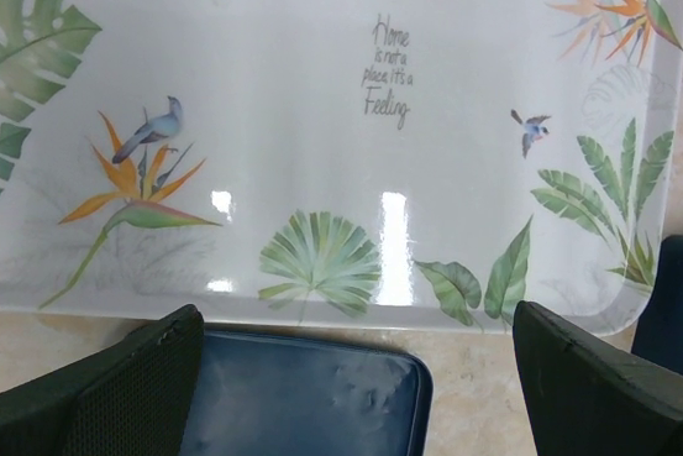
<question>Suppose the gripper extends 2 cm forward. Do the fingertips end up beyond the point level with the blue lid? Return a boolean.</question>
<answer>false</answer>
<question>The spot occupied by the blue lid at (295, 434) is where the leaf-printed tray at (320, 62) needs to end up; what move in the camera's left/right, up/down and forward/back directions gets it there?</question>
<answer>left 1.6 cm, down 21.4 cm, forward 1.7 cm</answer>
